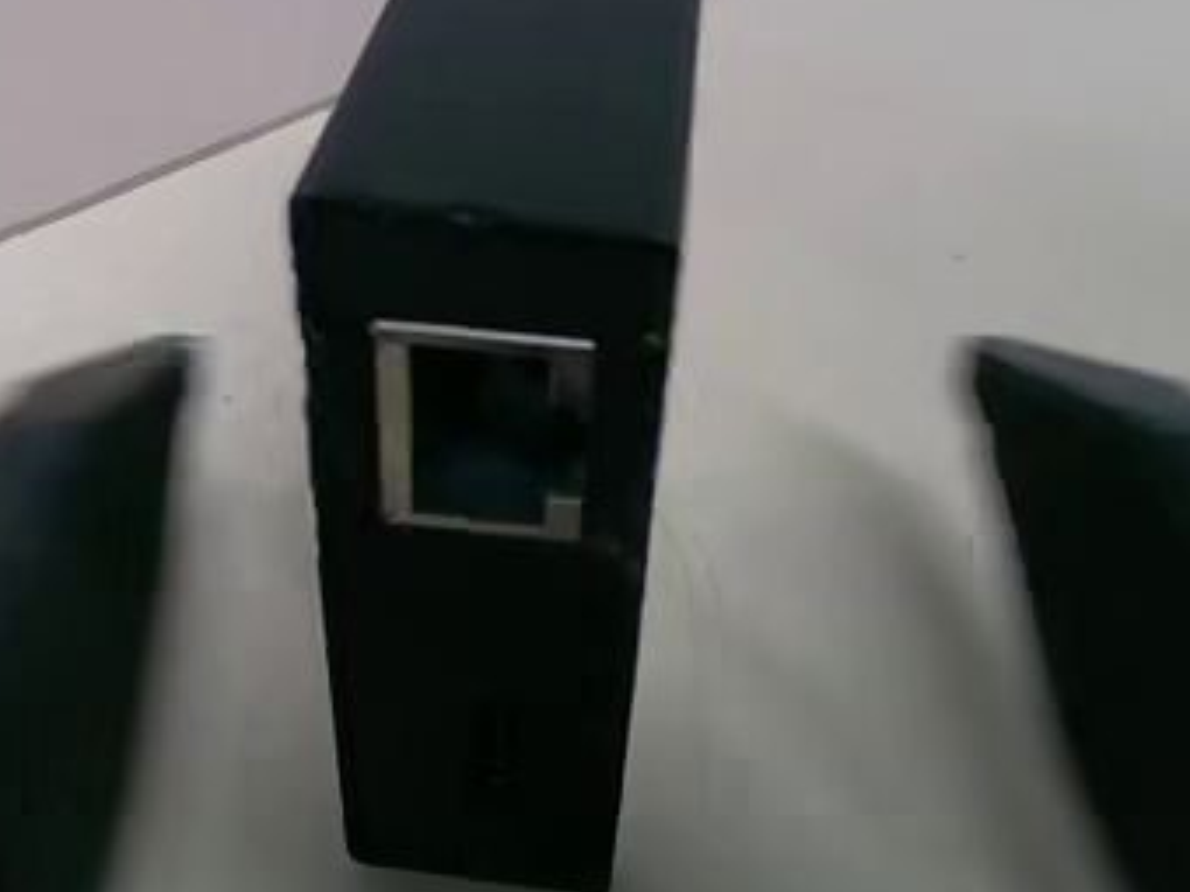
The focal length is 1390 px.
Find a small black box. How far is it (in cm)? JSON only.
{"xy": [509, 365], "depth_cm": 7.4}
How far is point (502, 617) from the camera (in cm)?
8.1
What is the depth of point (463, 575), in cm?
7.9
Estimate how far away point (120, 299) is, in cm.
15.0
